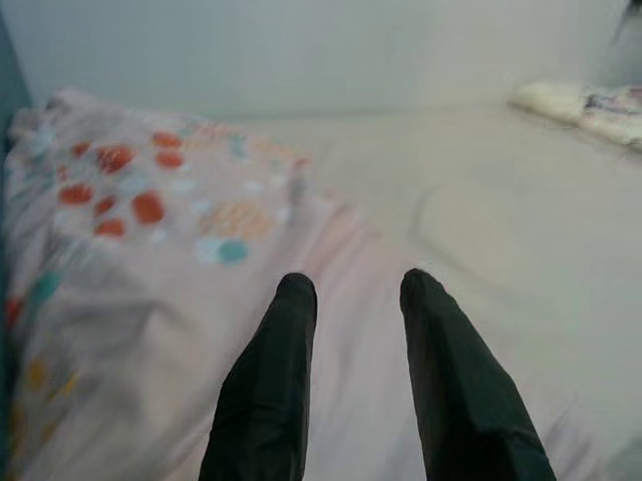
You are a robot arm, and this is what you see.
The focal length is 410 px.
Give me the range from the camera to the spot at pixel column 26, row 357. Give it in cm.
About 25.7 centimetres.
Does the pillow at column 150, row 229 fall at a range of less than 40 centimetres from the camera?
yep
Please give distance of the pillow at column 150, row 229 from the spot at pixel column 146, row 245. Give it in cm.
Roughly 1.7 centimetres in a straight line.
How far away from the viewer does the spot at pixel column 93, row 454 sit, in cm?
Estimated at 20.4 centimetres.
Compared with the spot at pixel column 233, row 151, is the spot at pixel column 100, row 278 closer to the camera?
yep
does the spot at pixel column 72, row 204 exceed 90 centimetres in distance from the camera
nope
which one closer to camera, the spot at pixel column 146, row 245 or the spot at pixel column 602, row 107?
The spot at pixel column 146, row 245 is nearer.
